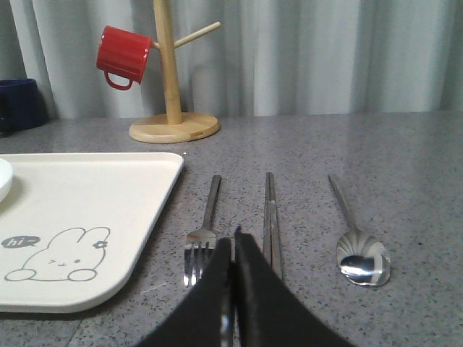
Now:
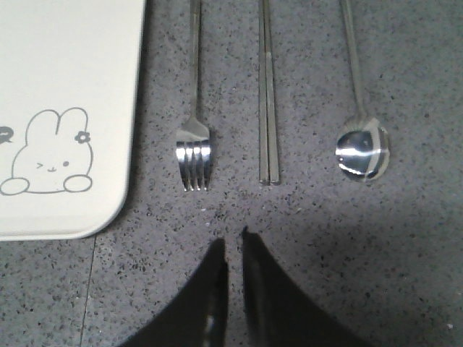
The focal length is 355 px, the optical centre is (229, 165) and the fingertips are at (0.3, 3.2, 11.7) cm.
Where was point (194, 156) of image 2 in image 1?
[200, 252]
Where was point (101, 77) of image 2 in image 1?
[131, 211]
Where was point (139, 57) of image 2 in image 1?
[165, 200]
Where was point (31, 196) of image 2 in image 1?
[33, 282]
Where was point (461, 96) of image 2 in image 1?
[448, 233]
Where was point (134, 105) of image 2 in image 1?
[152, 224]
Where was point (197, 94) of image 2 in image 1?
[210, 220]
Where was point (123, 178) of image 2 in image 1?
[127, 267]
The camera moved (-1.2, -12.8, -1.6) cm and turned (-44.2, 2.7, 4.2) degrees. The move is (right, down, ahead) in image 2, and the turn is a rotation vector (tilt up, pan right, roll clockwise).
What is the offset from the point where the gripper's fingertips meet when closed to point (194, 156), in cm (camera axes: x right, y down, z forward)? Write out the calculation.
In image 1: (200, 252)
Lens distortion: small
Corrected for the turn = (200, 252) rotated by (44.2, -2.7, -4.2) degrees = (173, -40)
Disparity in y = -40 − 156 = -196 px
Pixels from centre = -40 − 165 = -205 px
Depth = (focal length × move down − pixels from centre × move ahead) / disparity = (355 × (-12.8) − (-205) × (-1.6)) / (-196) = (-4544 − 328) / (-196) = -4872 / (-196) = 24.9 cm
Right of the camera = (x − centre x) × depth / focal length = (194 − 229) × 24.9 / 355 = -2.5 cm
Down from the camera = (y − centre y) × depth / focal length = (156 − 165) × 24.9 / 355 = -0.6 cm
From the fingertips = (right, down, depth) − fingertips = (-2.5, -0.6, 24.9) − (0.3, 3.2, 11.7) = (-2.8, -3.8, 13.2) cm
Between the fingers? no
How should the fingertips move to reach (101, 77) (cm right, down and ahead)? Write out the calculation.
In image 1: (131, 211)
Lens distortion: small
Corrected for the turn = (131, 211) rotated by (44.2, -2.7, -4.2) degrees = (79, -91)
Disparity in y = -91 − 77 = -168 px
Pixels from centre = -91 − 165 = -256 px
Depth = (focal length × move down − pixels from centre × move ahead) / disparity = (355 × (-12.8) − (-256) × (-1.6)) / (-168) = (-4544 − 409.6) / (-168) = -4953.6 / (-168) = 29.5 cm
Right of the camera ≈ -10.5 cm
Down from the camera ≈ -7.2 cm
From the fingertips = (right, down, depth) − fingertips = (-10.5, -7.2, 29.5) − (0.3, 3.2, 11.7) = (-10.8, -10.4, 17.8) cm
Between the fingers? no
